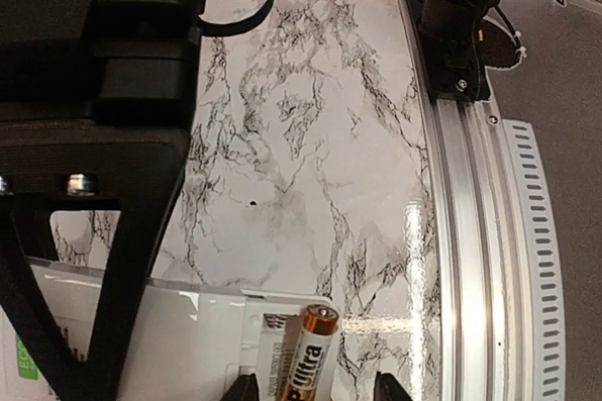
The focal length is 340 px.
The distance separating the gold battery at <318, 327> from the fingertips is 2.0 centimeters.
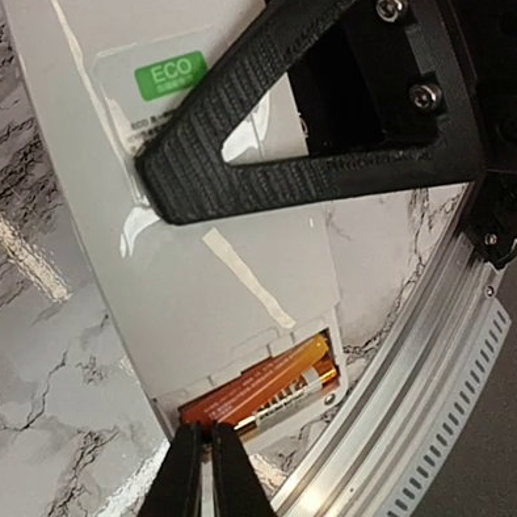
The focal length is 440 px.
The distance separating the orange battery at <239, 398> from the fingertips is 1.4 centimeters.
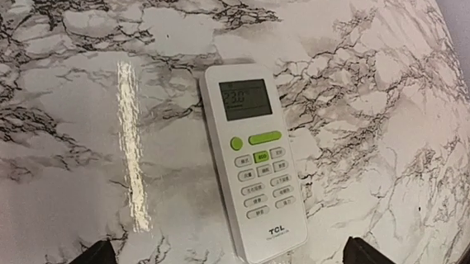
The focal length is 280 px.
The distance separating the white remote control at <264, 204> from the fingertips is 8.7 centimeters.
